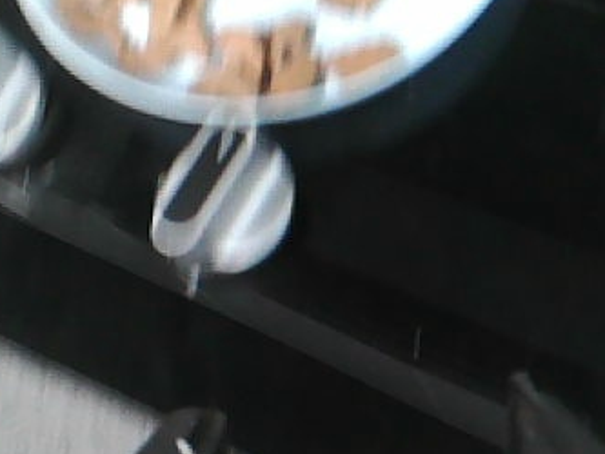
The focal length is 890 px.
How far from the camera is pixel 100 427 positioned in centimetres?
28.7

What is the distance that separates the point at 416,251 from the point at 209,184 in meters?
0.068

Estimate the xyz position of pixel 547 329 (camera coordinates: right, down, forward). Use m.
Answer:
(0.073, 0.030, 0.262)

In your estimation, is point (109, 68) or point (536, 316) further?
point (109, 68)

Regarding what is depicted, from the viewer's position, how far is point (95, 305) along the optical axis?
0.982 ft

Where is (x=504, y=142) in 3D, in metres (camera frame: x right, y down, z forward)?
(0.065, -0.027, 0.285)

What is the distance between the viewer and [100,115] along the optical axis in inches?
12.73

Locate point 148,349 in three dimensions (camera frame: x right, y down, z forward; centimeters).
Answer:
(-4.9, 3.9, 29.0)

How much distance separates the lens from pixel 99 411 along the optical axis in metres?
0.288

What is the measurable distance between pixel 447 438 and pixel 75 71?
0.559 ft

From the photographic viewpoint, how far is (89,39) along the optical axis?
31.4cm

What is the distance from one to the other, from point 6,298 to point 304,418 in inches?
4.42

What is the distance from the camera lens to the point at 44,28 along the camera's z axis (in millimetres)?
313

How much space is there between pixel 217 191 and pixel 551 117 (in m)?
0.111

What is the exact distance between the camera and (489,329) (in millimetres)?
266

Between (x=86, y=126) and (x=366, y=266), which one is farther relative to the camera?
(x=86, y=126)

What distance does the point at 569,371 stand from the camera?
25.7 cm

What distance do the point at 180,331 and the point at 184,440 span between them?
190 mm

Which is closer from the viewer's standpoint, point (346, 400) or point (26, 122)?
point (346, 400)

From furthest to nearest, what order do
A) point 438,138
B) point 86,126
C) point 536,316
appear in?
point 86,126 → point 438,138 → point 536,316

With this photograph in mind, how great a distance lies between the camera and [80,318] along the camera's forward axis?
0.981ft

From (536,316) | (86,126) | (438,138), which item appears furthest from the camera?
(86,126)

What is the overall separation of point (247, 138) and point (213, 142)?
1.0 cm
